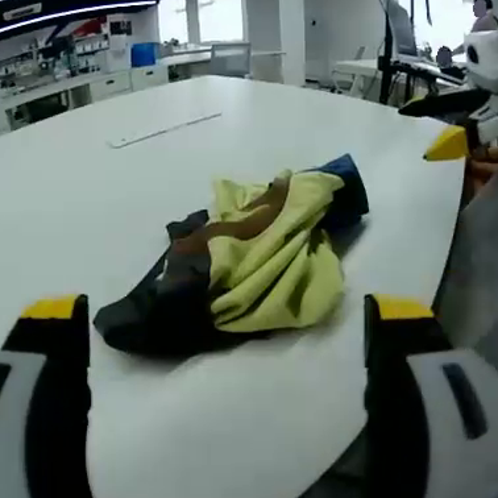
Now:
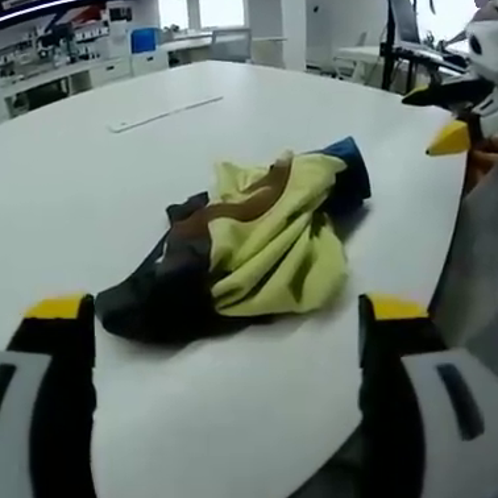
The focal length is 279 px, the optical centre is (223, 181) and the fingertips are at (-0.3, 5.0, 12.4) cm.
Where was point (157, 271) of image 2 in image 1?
[158, 288]
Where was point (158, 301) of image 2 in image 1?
[159, 316]
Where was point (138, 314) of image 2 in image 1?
[140, 329]
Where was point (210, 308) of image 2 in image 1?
[209, 324]
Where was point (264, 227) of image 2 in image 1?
[262, 245]
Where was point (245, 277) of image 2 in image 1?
[244, 294]
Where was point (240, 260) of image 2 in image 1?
[239, 277]
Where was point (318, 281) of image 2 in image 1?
[315, 297]
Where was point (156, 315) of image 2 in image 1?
[157, 331]
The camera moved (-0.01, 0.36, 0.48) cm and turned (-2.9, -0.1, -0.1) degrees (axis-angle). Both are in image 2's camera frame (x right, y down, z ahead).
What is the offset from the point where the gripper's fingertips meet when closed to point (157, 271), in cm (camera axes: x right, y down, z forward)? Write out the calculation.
In image 1: (158, 288)
Lens distortion: small
Corrected for the turn = (158, 288) rotated by (2.9, 0.1, 0.1) degrees = (159, 272)
Shift in x = 159 - 157 = 2 px, too small to triangulate
Estimated depth ≈ 18.1 cm
Right of the camera ≈ -4.5 cm
Down from the camera ≈ 6.1 cm
From the fingertips = (right, down, depth) - fingertips = (-4.5, 6.1, 18.1) - (-0.3, 5.0, 12.4) = (-4.2, 1.1, 5.7) cm
Between the fingers? no
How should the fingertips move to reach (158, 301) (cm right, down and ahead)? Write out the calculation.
In image 1: (159, 316)
Lens distortion: too large to triangulate
Estimated depth ≈ 17.0 cm
Right of the camera ≈ -4.3 cm
Down from the camera ≈ 7.9 cm
From the fingertips = (right, down, depth) - fingertips = (-4.3, 7.9, 17.0) - (-0.3, 5.0, 12.4) = (-4.0, 2.9, 4.6) cm
Between the fingers? no
